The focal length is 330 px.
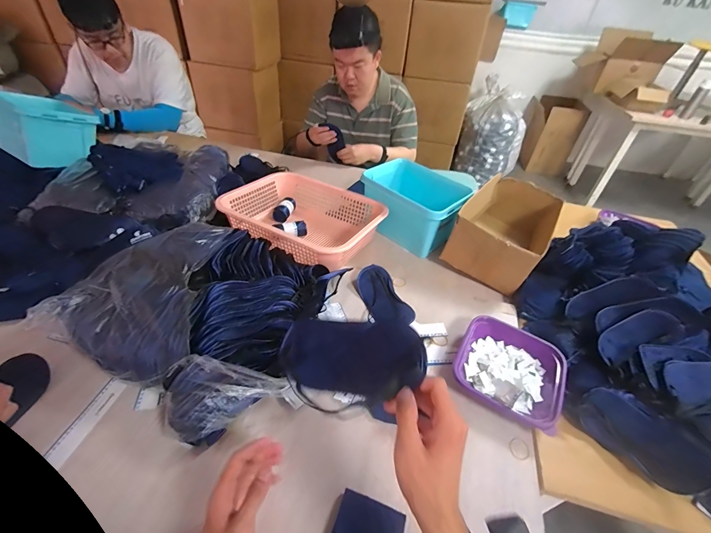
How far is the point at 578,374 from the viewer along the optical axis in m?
0.624

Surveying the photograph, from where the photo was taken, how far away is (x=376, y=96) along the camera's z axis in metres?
1.403

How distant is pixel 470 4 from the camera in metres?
2.080

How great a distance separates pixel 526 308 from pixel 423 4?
89.75 inches

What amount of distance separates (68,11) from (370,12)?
42.09 inches

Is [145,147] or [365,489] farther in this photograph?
[145,147]

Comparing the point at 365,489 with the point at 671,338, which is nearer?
the point at 365,489

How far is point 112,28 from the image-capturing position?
1209 mm

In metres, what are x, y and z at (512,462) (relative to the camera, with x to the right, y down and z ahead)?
(0.253, 0.316, 0.528)

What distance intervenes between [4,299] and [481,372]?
3.204 ft

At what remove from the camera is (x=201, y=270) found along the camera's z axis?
651 millimetres

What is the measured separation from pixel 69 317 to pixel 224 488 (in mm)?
455

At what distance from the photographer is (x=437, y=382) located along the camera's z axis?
1.096 ft

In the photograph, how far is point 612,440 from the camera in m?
0.553

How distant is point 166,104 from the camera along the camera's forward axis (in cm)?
146.0

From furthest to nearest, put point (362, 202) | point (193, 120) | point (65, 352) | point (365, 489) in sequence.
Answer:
point (193, 120), point (362, 202), point (65, 352), point (365, 489)

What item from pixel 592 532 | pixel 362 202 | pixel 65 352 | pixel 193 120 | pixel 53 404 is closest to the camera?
pixel 53 404

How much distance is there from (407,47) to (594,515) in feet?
8.712

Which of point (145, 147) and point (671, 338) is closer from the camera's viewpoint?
point (671, 338)

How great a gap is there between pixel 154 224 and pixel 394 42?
82.91 inches

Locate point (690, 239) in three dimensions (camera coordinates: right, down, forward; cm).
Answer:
(75.2, -6.1, 73.6)

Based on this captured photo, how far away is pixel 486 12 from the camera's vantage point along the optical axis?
2.069 m

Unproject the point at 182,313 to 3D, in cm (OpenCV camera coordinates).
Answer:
(-30.1, 8.2, 57.0)
